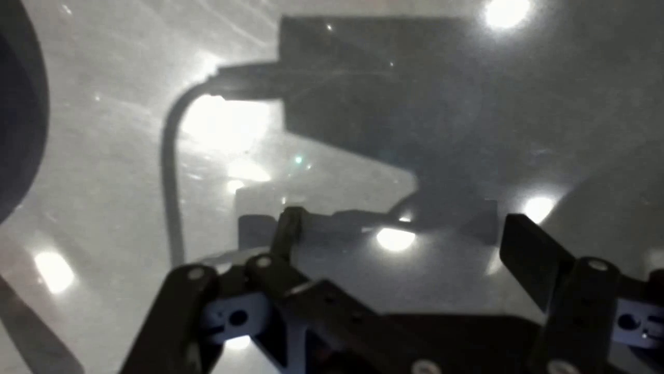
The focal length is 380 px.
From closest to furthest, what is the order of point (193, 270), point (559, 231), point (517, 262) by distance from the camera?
point (193, 270)
point (517, 262)
point (559, 231)

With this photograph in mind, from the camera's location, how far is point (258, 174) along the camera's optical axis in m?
0.158

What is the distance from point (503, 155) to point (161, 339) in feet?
0.469

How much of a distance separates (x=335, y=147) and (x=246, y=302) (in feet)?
0.240

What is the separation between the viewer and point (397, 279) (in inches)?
6.73

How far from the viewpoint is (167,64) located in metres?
0.147

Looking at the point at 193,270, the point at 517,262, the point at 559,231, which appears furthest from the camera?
the point at 559,231

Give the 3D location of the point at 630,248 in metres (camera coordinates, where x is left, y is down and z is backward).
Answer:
(-0.136, 0.028, -0.174)

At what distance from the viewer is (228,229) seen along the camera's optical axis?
0.162 metres

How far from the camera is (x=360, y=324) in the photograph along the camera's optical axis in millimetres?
83

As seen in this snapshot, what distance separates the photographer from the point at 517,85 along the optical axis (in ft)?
0.511

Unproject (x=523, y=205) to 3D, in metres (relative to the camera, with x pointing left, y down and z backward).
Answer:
(-0.083, 0.008, -0.167)

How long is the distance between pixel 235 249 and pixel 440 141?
9.8cm

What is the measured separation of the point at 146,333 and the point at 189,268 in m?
0.024

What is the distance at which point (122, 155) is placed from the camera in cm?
15.3

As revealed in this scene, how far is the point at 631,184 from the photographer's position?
0.549ft

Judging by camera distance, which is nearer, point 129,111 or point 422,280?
point 129,111

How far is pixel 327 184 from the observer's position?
16.0 centimetres

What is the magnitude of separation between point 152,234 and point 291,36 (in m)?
0.100

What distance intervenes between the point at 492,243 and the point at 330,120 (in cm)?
9.0

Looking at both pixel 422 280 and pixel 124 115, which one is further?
pixel 422 280

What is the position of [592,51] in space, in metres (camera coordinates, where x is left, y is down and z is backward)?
(-0.105, -0.055, -0.154)
